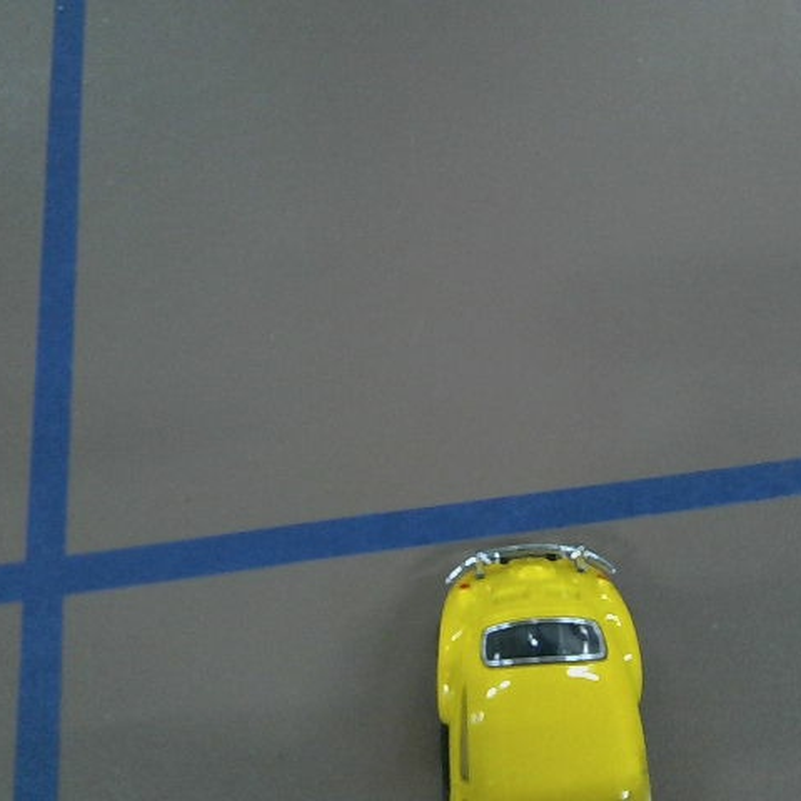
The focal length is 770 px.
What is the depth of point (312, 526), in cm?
20.1
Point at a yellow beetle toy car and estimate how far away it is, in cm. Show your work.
Location: (539, 651)
Edge pixels: (438, 672), (641, 672)
Size in the image = 641 - 438 = 203 px
Real size ≈ 4.4 cm
Distance from the camera = focal length * real size / size in the image = 770 * 4.4 / 203 = 16.7 cm
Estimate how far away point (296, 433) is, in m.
0.21
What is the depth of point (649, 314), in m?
0.22
